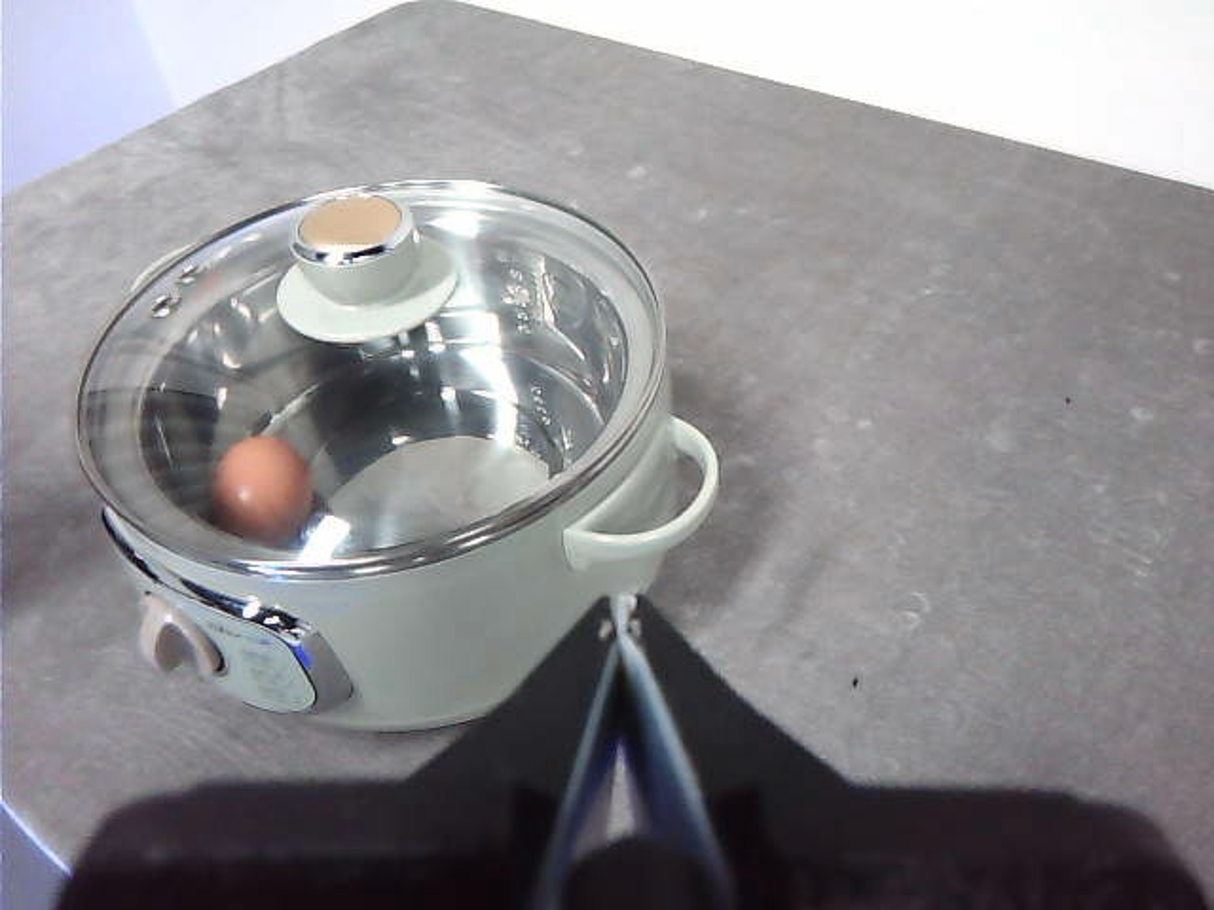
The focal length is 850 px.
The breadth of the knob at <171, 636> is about 3cm.
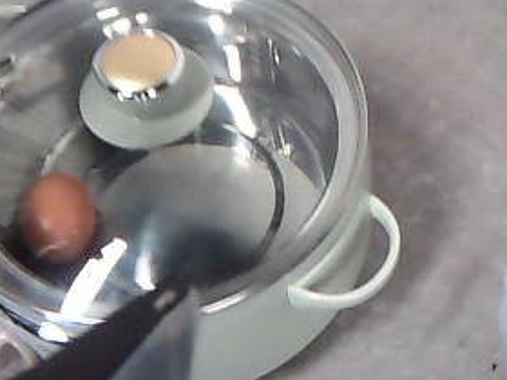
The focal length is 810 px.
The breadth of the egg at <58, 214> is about 5cm.
